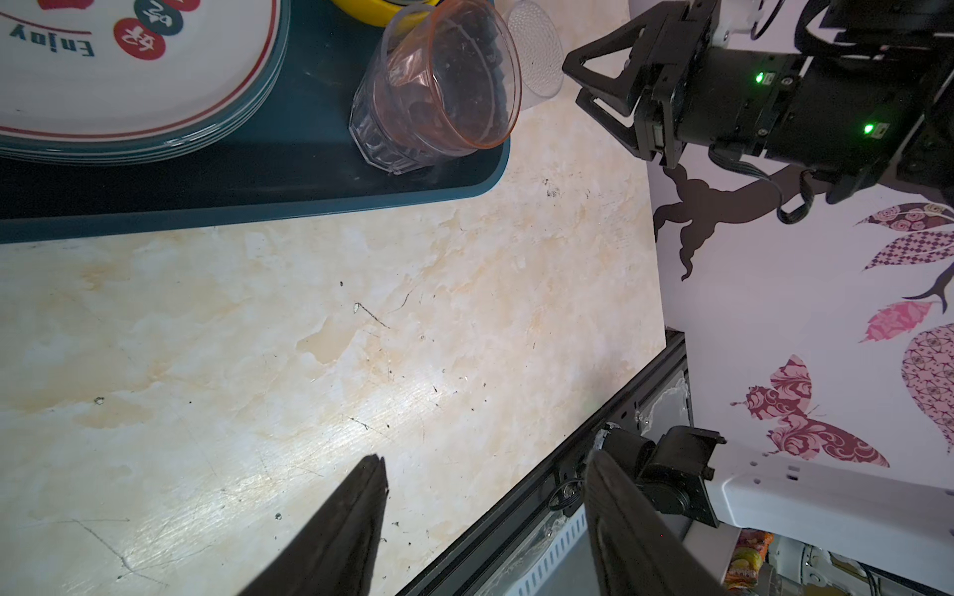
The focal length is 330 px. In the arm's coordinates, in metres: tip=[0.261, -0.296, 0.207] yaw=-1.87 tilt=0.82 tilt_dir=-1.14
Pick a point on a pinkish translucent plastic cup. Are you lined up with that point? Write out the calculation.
Pinkish translucent plastic cup: pixel (435, 106)
Going straight down, the gripper lands at: (313, 367)
Offset right in the image ≈ 0.029 m
Offset up in the image ≈ 0.141 m
Image right, in the arm's axes = (cos(yaw), sin(yaw)) = (cos(-1.87), sin(-1.87)) = (-0.295, -0.956)
Image up, in the arm's axes = (-sin(yaw), cos(yaw)) = (0.956, -0.295)
Move = offset right × image right + offset up × image up = 0.029 × (-0.295, -0.956) + 0.141 × (0.956, -0.295) = (0.126, -0.069) m
New position = tip + move = (0.261, -0.296) + (0.126, -0.069) = (0.387, -0.365) m
Distance to move = √(0.126² + (-0.069)²) = 0.144 m
Lined up (within 0.02 m)? 0.144 ≥ 0.02, so no
